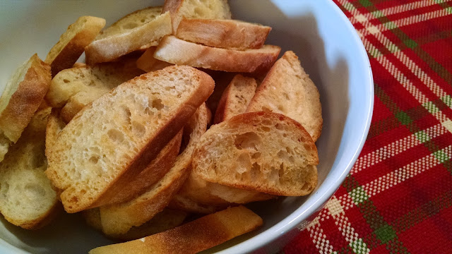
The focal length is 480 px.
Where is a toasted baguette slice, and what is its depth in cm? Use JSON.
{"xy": [122, 134], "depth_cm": 20.9}
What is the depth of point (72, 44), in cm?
24.1
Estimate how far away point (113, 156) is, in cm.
20.4
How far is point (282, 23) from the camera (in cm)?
26.5
